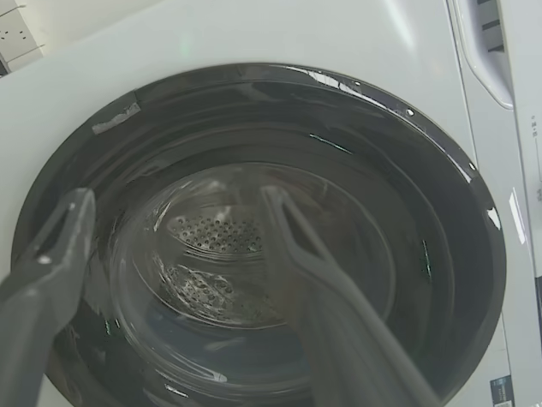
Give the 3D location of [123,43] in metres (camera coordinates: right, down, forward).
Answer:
(-0.132, -0.146, 0.358)

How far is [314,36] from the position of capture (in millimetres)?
373

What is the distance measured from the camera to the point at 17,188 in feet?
1.359

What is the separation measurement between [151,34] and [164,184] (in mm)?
143

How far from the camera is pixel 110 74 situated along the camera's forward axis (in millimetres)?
370

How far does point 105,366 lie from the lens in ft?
1.595

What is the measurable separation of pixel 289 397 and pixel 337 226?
0.223 metres

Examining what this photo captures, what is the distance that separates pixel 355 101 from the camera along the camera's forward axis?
0.367 meters

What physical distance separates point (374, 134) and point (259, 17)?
0.142m

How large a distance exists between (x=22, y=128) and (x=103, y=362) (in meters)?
0.289

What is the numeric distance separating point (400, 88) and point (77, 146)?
0.299m

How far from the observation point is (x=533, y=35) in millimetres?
401

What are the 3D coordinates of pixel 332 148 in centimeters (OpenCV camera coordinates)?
(5.4, -5.0, 39.4)

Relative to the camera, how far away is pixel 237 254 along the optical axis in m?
0.513

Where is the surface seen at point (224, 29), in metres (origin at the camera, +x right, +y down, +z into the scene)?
(-0.040, -0.154, 0.363)

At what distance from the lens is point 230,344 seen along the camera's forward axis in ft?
1.820

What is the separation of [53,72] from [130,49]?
0.263 feet

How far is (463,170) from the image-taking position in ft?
1.322
